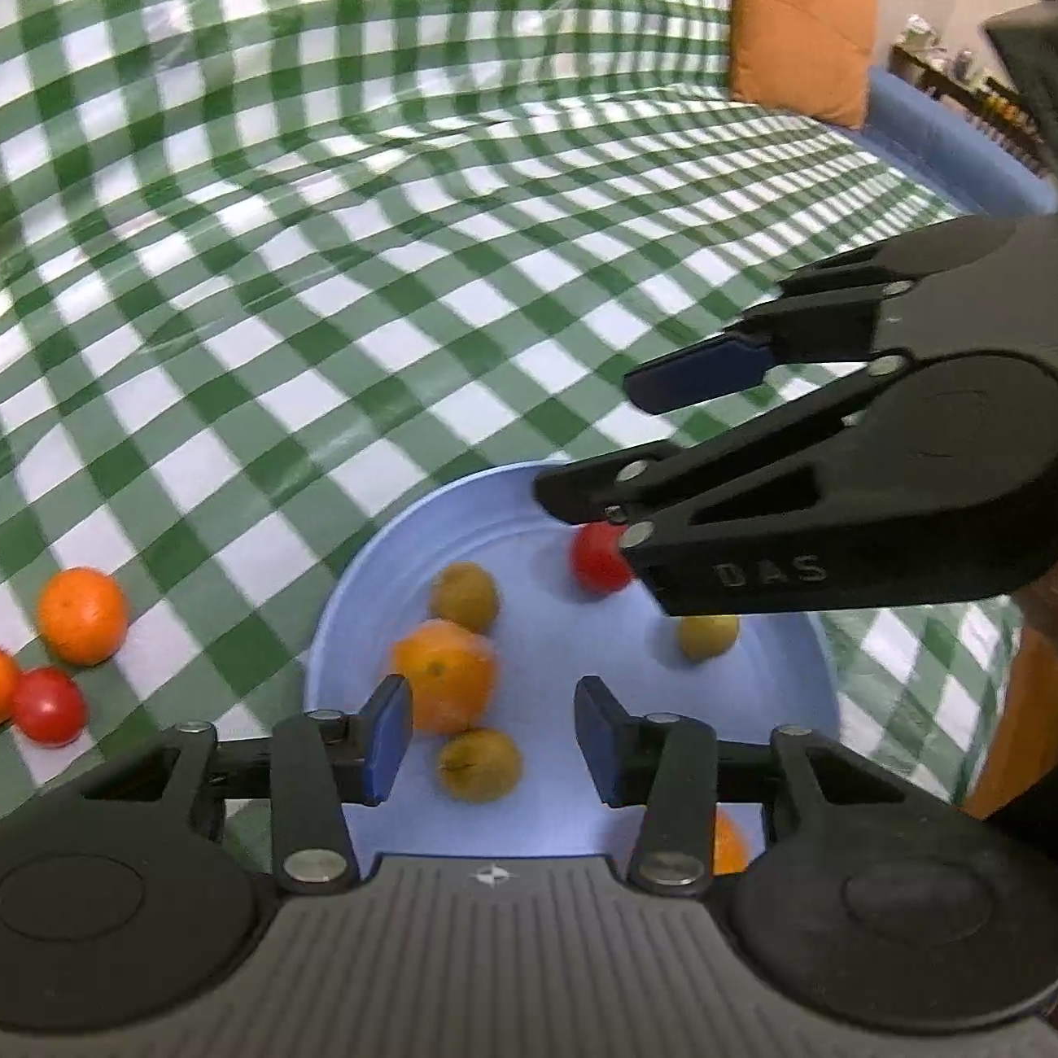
Is the green checked cloth farther from the camera than the pale yellow fruit at column 479, row 766, or is it the other way around?

The green checked cloth

Before I do anything, I need to know how wide the pale yellow fruit at column 479, row 766 is.

2.8 centimetres

Estimate how far from the lens the red tomato at column 50, row 710 is.

17.4 centimetres

